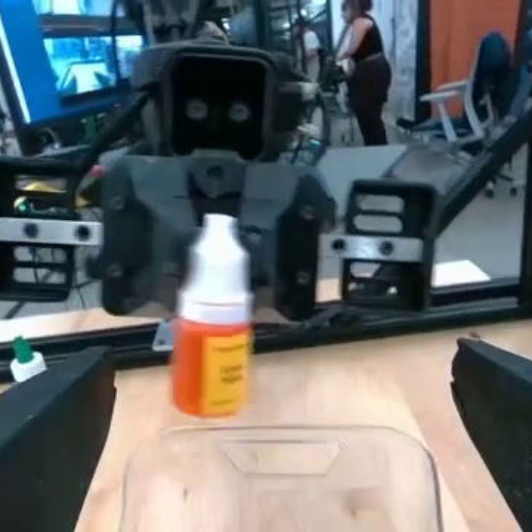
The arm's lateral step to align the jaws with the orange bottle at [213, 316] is 1.5 cm left.
